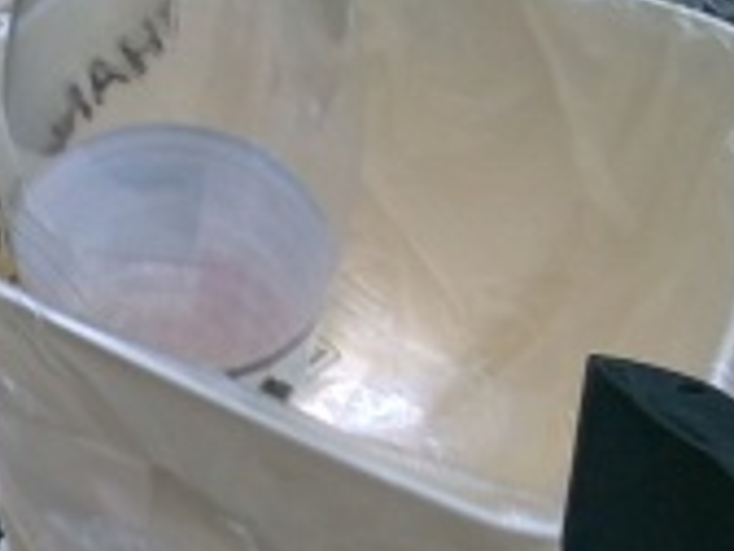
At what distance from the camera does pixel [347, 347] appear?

approximately 332 millimetres

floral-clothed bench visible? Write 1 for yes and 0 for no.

0

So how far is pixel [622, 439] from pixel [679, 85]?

approximately 172 millimetres

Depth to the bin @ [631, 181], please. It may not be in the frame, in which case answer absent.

approximately 266 millimetres

